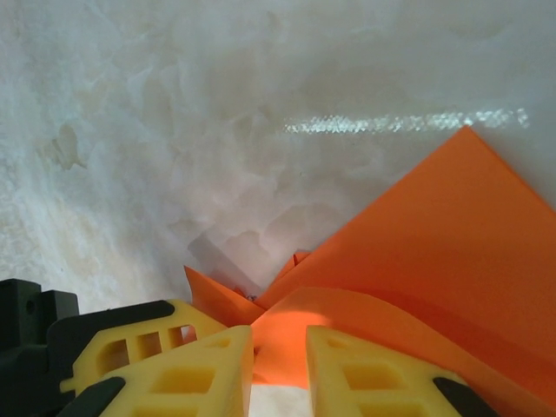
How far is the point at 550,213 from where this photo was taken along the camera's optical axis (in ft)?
0.222

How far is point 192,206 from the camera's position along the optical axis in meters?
0.145

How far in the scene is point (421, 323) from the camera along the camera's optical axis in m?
0.075

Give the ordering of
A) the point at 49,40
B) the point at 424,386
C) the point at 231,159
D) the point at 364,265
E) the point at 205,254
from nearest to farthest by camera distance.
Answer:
1. the point at 424,386
2. the point at 364,265
3. the point at 231,159
4. the point at 205,254
5. the point at 49,40

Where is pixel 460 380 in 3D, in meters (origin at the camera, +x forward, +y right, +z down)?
(0.063, 0.034, 0.031)

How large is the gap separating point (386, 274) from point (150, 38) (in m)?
0.123

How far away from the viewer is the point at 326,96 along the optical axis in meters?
0.093

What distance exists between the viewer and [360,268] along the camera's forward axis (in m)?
0.095

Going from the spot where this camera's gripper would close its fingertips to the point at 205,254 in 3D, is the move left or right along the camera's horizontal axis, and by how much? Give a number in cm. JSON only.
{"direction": "left", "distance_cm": 3.2}

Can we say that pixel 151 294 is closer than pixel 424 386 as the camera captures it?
No

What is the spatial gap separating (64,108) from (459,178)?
0.211m

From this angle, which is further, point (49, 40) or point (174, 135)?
point (49, 40)

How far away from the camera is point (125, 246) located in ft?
0.645

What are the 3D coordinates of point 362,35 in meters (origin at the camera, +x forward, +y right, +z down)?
(0.083, 0.021, -0.043)

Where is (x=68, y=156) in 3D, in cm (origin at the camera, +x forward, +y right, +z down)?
(21.3, -13.2, -3.5)

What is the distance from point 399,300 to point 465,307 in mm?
16

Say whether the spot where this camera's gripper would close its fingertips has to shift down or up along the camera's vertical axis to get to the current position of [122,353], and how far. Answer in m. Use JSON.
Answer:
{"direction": "down", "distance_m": 0.018}

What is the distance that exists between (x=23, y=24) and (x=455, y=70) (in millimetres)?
241

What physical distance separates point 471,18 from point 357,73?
26mm

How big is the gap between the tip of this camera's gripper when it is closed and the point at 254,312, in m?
0.036

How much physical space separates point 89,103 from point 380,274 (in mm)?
169

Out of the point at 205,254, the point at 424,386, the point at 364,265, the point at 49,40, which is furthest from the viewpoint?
the point at 49,40

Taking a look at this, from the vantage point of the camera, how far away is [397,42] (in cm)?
7.8

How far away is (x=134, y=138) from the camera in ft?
0.522

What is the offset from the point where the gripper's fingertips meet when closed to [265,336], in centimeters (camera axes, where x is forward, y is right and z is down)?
(2.0, -0.5, 0.6)

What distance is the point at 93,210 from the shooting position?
0.691ft

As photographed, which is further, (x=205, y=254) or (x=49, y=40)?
(x=49, y=40)
